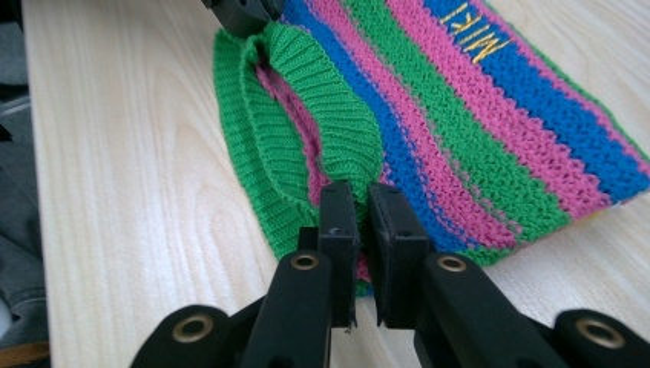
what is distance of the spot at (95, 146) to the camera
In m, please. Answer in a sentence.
The picture puts the spot at (95, 146) at a depth of 0.159 metres.

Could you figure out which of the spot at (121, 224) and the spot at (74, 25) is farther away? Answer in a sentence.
Comparing the spot at (121, 224) with the spot at (74, 25), the object at greater depth is the spot at (74, 25).

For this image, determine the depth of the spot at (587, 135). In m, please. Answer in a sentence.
From the lens, the spot at (587, 135) is about 0.092 metres away.

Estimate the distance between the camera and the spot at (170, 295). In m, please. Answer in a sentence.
From the lens, the spot at (170, 295) is about 0.125 metres away.

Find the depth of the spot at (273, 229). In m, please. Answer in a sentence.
The spot at (273, 229) sits 0.108 metres from the camera.

